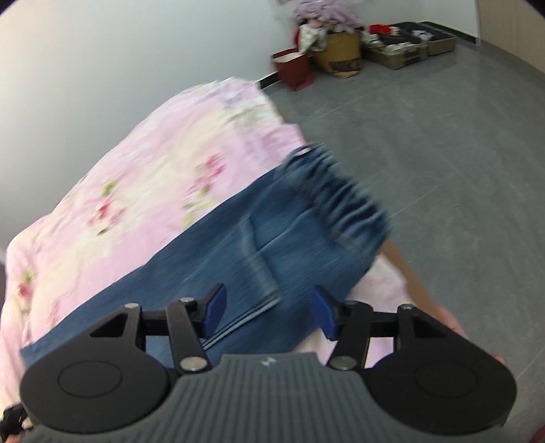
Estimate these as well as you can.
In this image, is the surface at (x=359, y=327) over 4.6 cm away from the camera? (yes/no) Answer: yes
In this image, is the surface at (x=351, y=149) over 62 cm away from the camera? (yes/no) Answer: yes
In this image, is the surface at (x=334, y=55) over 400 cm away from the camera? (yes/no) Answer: no
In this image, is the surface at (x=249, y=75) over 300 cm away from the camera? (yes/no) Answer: no
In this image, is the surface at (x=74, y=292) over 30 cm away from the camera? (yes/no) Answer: yes
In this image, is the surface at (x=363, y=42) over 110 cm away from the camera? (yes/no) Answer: yes
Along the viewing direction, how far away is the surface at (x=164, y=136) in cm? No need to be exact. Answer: 56 cm
